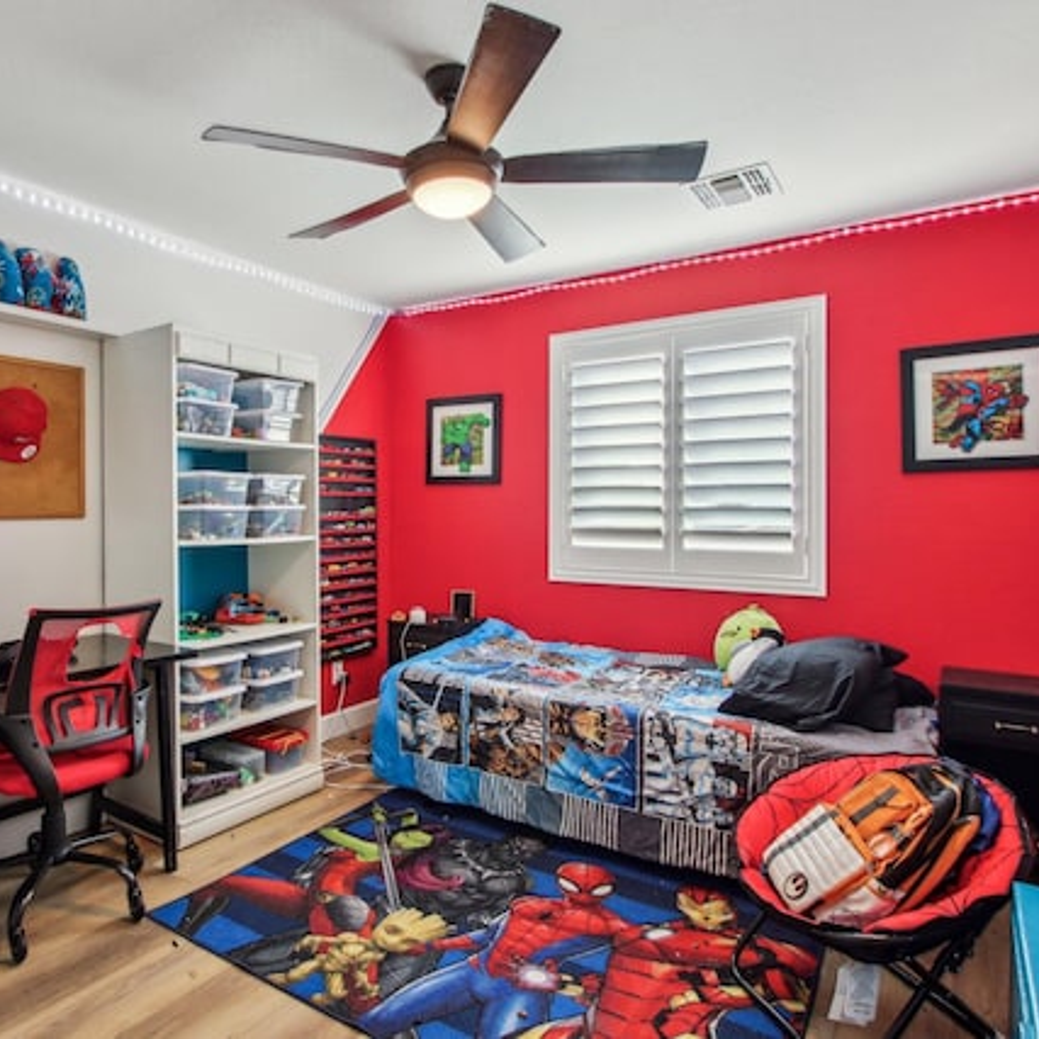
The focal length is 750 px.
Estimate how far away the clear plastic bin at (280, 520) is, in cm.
353.1
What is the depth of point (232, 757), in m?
3.369
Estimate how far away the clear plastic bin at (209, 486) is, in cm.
323.6
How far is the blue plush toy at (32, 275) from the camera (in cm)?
289.5
